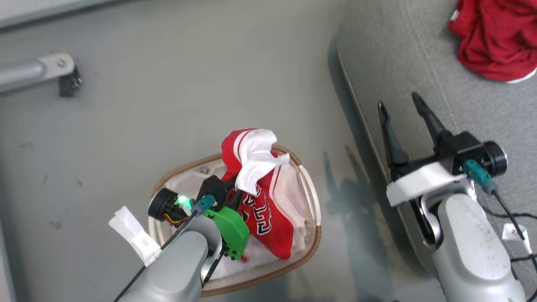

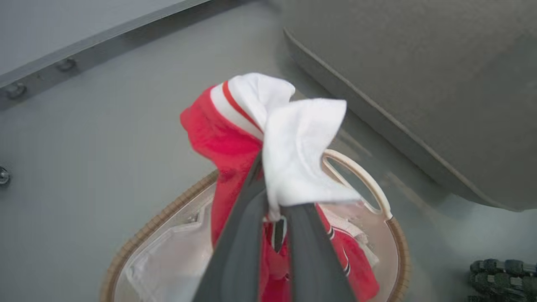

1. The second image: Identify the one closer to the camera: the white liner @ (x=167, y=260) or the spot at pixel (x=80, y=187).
The white liner @ (x=167, y=260).
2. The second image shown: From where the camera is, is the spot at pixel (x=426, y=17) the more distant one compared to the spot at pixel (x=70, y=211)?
No.
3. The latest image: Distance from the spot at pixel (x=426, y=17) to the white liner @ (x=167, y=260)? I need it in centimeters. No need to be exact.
43cm.
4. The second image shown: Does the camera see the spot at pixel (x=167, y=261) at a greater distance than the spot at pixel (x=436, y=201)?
No.
